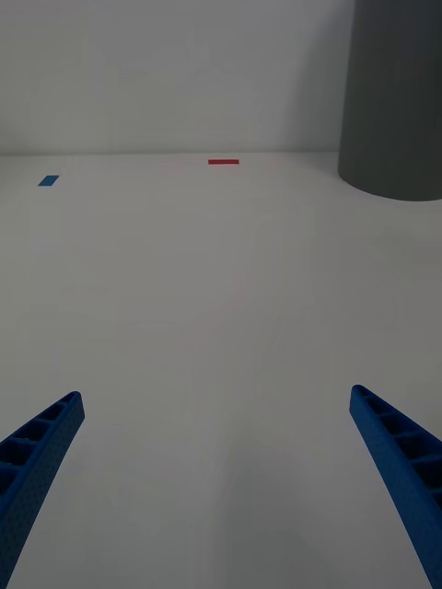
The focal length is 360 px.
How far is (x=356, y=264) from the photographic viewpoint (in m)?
0.33

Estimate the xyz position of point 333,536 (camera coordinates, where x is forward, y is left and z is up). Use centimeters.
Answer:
(16.5, -5.3, -11.1)

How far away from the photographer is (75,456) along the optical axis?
19.5cm

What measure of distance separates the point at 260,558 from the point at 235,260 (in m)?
0.23

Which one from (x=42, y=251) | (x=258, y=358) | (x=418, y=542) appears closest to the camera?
(x=418, y=542)

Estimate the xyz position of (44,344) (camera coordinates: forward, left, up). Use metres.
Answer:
(0.256, 0.124, -0.034)

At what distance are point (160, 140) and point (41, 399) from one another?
0.45m

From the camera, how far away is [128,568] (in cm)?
15.7

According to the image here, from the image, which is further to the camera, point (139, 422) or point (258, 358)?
point (258, 358)

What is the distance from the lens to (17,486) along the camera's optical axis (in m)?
0.09

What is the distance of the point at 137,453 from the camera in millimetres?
197

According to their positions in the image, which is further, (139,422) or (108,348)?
(108,348)

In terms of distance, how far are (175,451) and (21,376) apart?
0.12 meters

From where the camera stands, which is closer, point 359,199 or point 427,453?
point 427,453

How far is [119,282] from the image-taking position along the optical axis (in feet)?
1.02

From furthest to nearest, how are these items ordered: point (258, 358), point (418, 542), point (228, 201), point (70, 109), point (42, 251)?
point (70, 109) → point (228, 201) → point (42, 251) → point (258, 358) → point (418, 542)

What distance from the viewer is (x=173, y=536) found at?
166mm

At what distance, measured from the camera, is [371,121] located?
404 mm

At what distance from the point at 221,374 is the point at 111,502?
0.10 meters

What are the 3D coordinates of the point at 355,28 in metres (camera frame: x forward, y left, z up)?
(0.394, -0.150, 0.295)

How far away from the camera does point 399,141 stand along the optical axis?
1.288 ft

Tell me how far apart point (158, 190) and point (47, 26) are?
25.9 cm

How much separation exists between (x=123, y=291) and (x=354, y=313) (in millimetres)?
187
